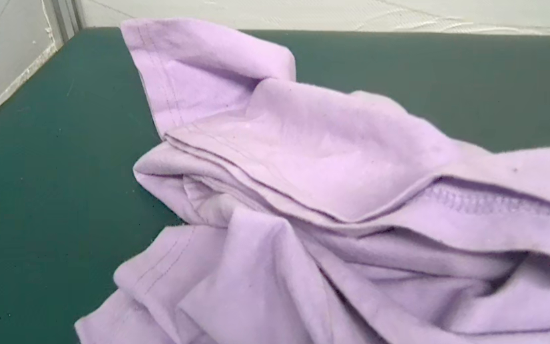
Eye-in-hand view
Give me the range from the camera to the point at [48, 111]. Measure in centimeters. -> 36.2
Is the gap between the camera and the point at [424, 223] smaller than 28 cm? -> yes
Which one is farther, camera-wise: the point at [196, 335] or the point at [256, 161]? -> point at [256, 161]
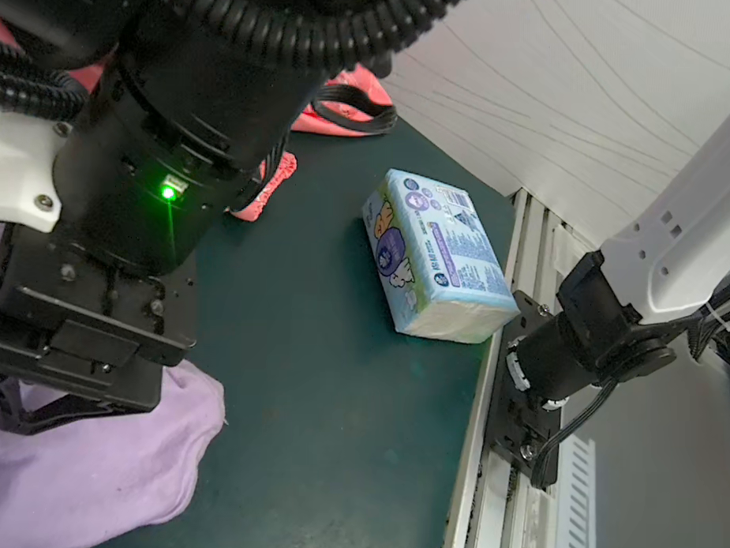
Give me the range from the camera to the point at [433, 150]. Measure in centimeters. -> 68.0
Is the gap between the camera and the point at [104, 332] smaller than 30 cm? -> yes
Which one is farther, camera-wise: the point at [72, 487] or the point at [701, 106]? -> point at [701, 106]
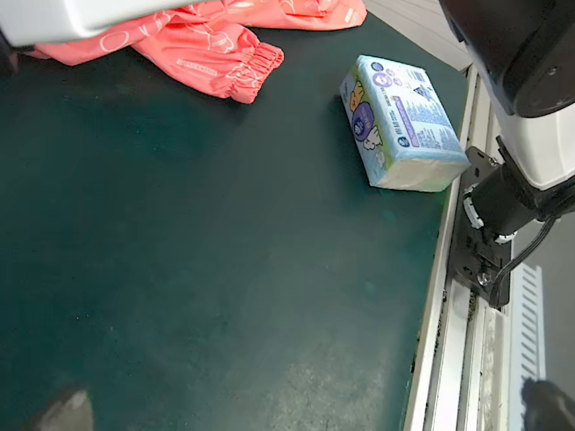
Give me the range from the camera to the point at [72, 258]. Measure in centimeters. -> 32.2
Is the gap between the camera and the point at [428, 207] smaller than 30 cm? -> no
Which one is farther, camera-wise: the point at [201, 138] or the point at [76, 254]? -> point at [201, 138]
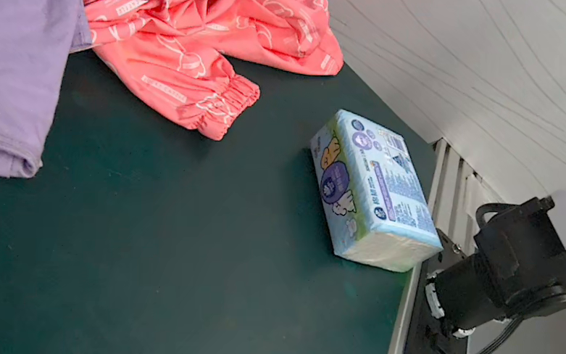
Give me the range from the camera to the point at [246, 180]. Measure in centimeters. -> 45.1
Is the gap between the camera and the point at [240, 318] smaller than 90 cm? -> yes
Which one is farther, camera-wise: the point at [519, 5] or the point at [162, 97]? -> point at [519, 5]
